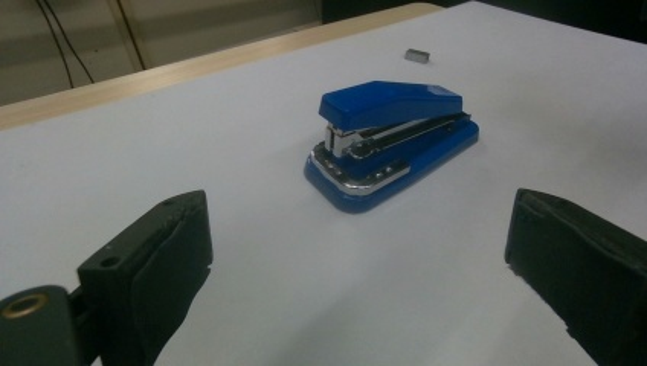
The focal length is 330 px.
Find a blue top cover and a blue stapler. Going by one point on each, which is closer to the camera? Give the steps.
Blue top cover: at (371, 104), depth ≈ 18.0 cm
Blue stapler: at (400, 125), depth ≈ 21.3 cm
Compare the depths: 18.0 < 21.3
Answer: blue top cover
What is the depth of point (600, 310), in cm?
6.3
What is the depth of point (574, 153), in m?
0.24
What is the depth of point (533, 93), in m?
0.31
